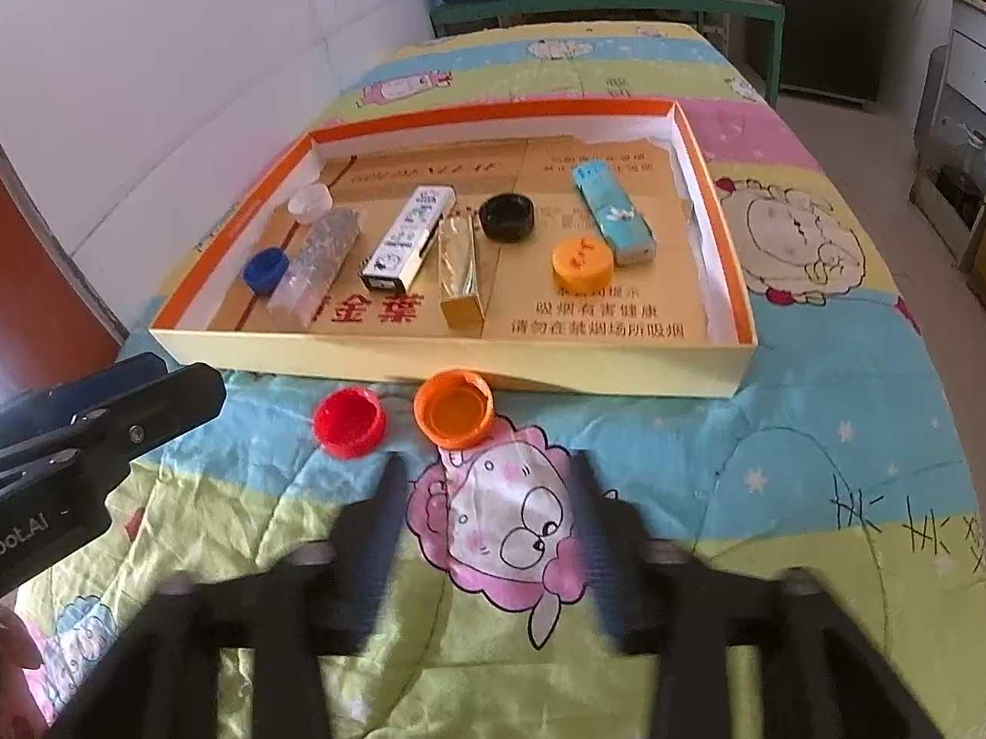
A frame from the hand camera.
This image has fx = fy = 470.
What sign is the orange-rimmed cardboard tray located at (x=718, y=252)'s horizontal offset from centre if leftward counts as positive, positive or negative? -> negative
Would the NumPy slice img[:, :img.shape[1] // 2] include the part of the cartoon-print cloth located at (x=802, y=435)? -> no
